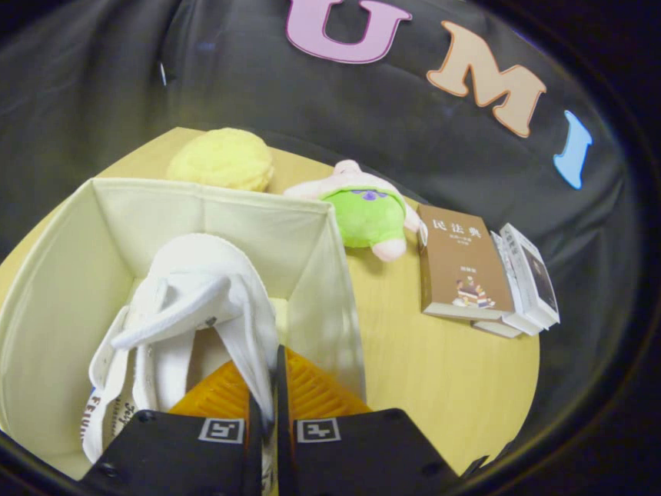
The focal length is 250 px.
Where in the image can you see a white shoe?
(195, 307)

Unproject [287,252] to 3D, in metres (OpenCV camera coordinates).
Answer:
(-0.036, 0.004, 0.211)

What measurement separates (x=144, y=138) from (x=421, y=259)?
34.46 inches

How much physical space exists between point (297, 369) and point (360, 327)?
22.0 cm

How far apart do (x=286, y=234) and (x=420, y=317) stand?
0.941 feet

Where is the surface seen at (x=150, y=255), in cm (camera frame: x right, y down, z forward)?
(-16.8, 0.7, 19.5)

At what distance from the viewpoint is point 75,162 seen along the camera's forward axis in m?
0.381

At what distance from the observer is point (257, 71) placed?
53.1cm

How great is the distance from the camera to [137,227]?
6.60 inches

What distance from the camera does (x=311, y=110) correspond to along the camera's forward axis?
0.626m

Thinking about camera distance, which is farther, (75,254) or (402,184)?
(402,184)

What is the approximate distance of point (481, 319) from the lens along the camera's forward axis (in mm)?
359

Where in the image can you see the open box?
(45,307)

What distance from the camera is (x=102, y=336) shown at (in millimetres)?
146

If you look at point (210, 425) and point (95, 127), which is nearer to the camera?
point (210, 425)

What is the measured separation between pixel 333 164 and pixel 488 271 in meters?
0.560

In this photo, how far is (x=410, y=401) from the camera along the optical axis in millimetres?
271

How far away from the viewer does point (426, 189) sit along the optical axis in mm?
743
